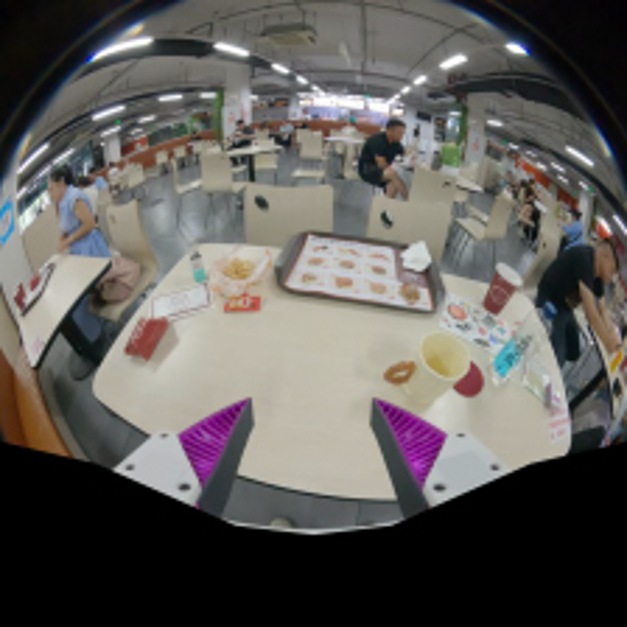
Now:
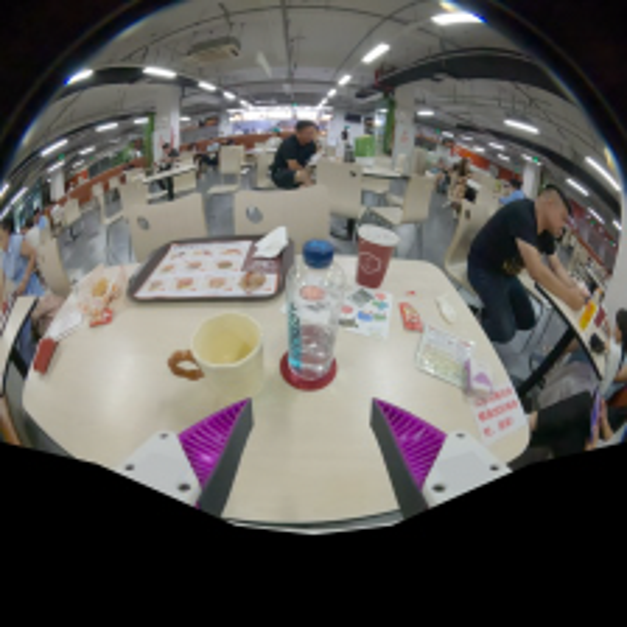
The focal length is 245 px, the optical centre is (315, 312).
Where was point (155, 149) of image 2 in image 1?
[225, 124]
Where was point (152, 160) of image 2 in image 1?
[223, 135]
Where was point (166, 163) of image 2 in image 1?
[240, 140]
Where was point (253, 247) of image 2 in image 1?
[398, 257]
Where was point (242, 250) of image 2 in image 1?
[389, 257]
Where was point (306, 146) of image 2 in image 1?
[393, 145]
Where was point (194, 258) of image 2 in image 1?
[343, 256]
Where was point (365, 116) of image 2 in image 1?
[435, 116]
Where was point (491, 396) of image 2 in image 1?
[558, 411]
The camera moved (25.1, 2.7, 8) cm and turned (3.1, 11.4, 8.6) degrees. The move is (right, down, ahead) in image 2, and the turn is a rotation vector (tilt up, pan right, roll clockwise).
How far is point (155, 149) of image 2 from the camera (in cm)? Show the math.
Match in image 1: (225, 124)
Lens distortion: too large to triangulate
Estimated depth ~ 425.9 cm
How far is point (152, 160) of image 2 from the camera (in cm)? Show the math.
Match in image 1: (223, 135)
Lens distortion: too large to triangulate
Estimated depth ~ 441.5 cm
